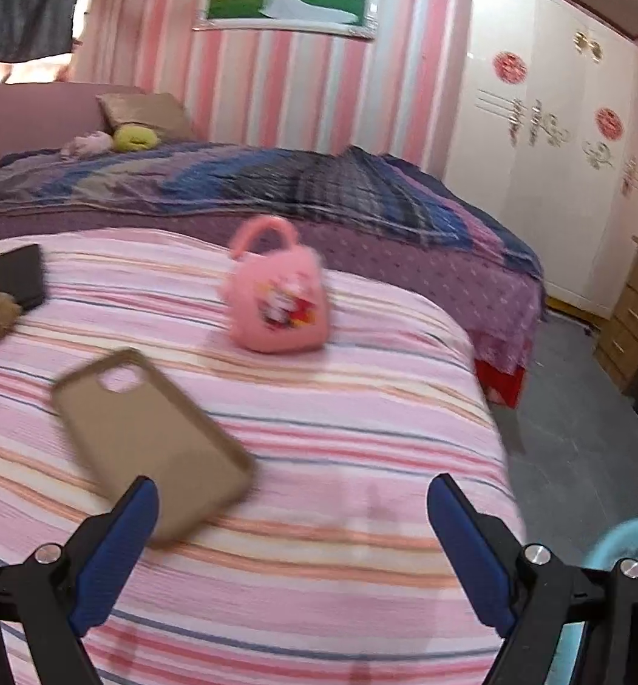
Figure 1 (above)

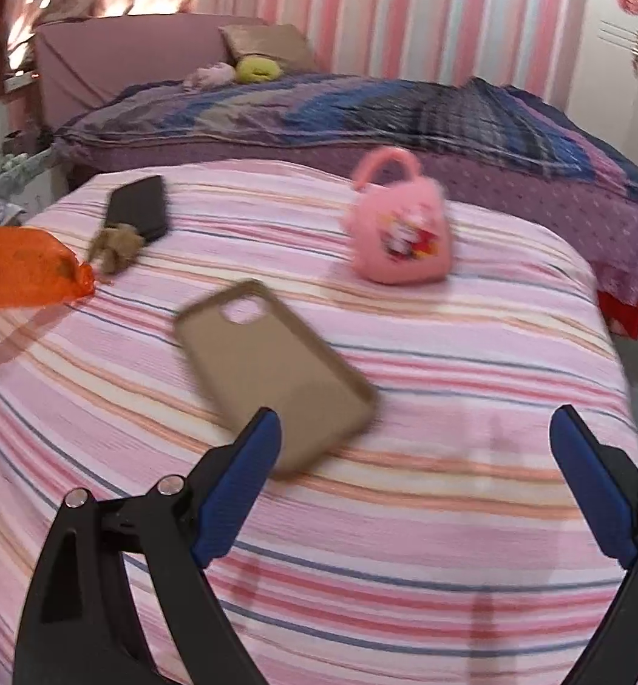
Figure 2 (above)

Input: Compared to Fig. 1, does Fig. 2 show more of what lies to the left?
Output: yes
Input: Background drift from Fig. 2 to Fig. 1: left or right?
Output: left
